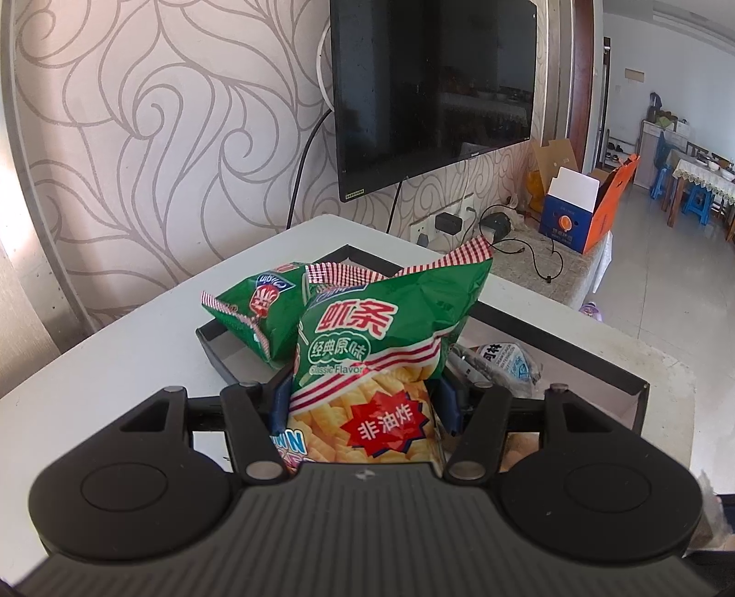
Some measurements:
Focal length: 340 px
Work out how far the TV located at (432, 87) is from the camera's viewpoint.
60.3 centimetres
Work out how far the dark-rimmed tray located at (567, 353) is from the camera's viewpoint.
21.9 centimetres
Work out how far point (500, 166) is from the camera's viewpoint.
119.0 centimetres
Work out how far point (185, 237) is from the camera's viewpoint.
46.7 centimetres
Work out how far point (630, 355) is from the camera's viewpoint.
25.3 centimetres
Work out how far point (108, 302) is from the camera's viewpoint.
40.0 centimetres
